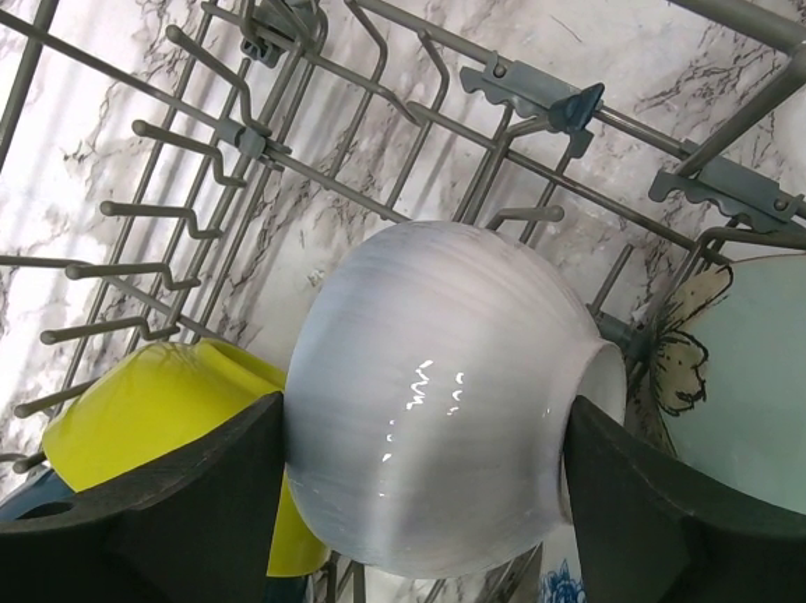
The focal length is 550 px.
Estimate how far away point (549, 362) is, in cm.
13.5
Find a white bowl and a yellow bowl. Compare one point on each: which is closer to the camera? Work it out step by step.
White bowl: at (449, 349), depth ≈ 13.0 cm
Yellow bowl: at (169, 394), depth ≈ 18.0 cm
Depths: 13.0 < 18.0
Answer: white bowl
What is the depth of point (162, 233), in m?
0.300
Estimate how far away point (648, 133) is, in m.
0.173
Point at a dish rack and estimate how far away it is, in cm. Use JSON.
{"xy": [284, 31], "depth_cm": 22.7}
